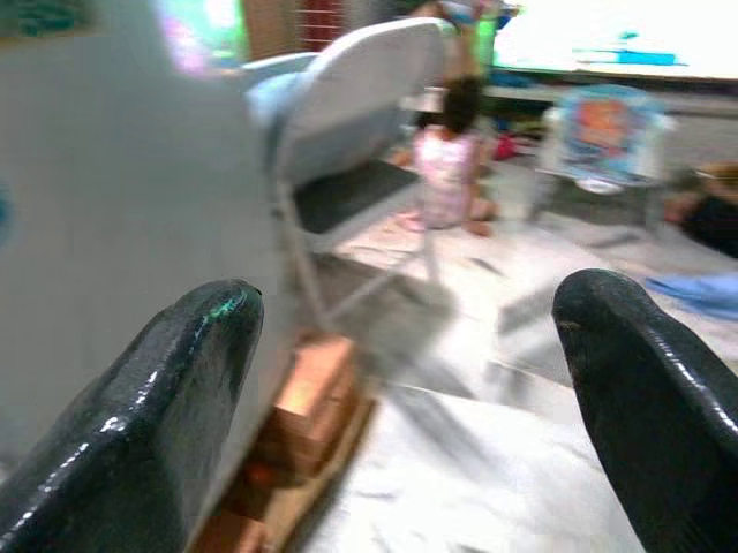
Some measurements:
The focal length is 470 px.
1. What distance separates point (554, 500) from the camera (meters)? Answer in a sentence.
The estimated depth of point (554, 500) from the camera is 0.854 m.
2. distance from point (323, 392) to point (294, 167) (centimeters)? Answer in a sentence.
The direct distance between point (323, 392) and point (294, 167) works out to 42.5 cm.
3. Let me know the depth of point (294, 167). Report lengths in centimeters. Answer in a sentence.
Point (294, 167) has a depth from the camera of 89.5 cm.
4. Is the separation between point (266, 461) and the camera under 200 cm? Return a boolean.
True
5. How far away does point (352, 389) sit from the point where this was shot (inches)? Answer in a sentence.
The distance from the camera to point (352, 389) is 37.7 in.
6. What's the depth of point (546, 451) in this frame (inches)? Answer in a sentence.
The camera sees point (546, 451) at a depth of 36.7 in.
